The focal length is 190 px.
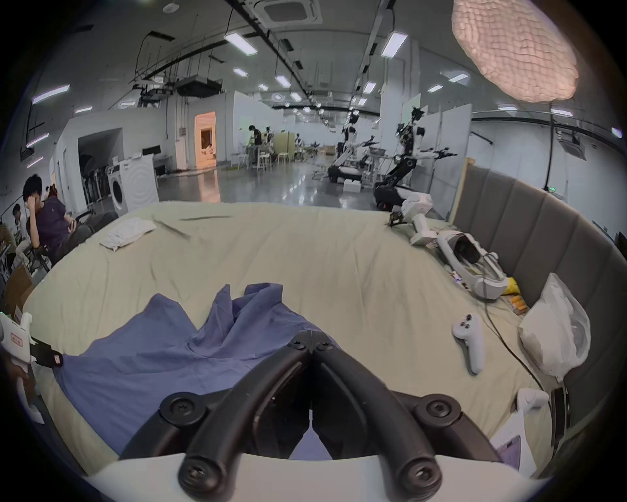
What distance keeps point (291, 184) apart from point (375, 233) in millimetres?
3086

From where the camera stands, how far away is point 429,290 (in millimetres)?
396

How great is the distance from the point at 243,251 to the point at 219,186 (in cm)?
364.6

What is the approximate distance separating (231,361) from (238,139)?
7.219m

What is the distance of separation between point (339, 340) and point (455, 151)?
2.876 meters

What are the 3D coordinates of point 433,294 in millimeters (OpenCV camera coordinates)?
(290, 104, 383)

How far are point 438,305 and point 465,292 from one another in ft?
0.419

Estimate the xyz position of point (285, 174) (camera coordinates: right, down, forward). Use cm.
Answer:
(-72.0, -194.6, 439.1)

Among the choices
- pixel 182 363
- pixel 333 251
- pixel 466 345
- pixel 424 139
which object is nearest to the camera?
pixel 182 363

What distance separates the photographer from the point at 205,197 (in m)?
2.764

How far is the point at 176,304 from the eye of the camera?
0.974 feet

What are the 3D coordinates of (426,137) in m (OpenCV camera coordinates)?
(2.130, -2.152, 2.646)

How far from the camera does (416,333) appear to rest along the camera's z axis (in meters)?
0.294

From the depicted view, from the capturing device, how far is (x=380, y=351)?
26.5cm

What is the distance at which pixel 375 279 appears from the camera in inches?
16.68

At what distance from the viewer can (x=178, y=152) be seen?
16.480 feet

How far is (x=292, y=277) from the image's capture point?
0.411 m

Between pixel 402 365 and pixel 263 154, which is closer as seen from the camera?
pixel 402 365

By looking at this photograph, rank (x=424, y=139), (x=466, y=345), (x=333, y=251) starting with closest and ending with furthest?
(x=466, y=345) < (x=333, y=251) < (x=424, y=139)

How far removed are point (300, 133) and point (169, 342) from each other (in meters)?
7.063

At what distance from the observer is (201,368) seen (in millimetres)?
210

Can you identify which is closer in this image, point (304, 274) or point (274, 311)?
point (274, 311)
